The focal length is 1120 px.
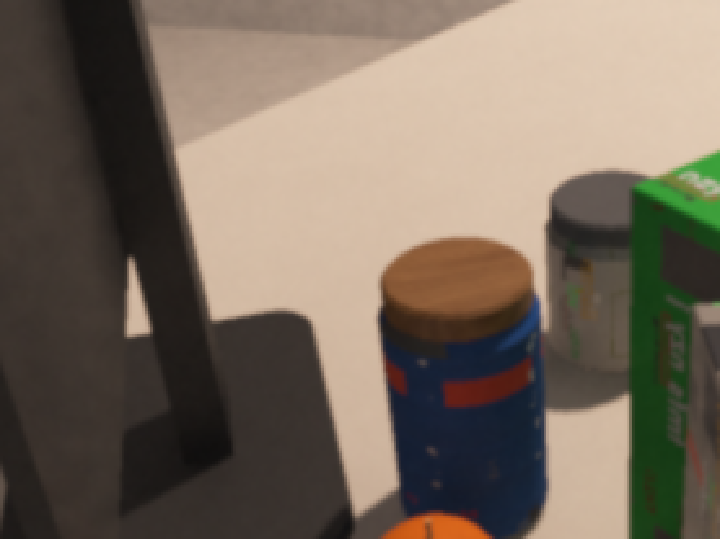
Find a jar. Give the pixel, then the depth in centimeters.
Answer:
(591, 268), 59.4 centimeters

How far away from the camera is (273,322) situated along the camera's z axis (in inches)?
27.73

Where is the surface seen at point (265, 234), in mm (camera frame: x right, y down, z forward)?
(-67, -26, 825)

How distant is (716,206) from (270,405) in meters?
0.311

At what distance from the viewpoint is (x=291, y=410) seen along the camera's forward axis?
2.051 ft

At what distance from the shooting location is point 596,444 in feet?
1.910

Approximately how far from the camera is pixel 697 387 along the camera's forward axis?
0.352 metres

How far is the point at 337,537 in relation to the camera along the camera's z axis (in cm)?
53.7

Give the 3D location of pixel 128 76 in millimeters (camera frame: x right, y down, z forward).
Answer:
(-97, -82, 490)

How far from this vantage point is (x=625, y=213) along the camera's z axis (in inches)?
23.26

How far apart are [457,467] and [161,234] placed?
172 mm

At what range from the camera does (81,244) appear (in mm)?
411

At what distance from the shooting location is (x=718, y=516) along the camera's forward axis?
333 mm

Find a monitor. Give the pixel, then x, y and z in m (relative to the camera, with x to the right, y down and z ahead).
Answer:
[29,125], at (-0.100, -0.044, 0.356)
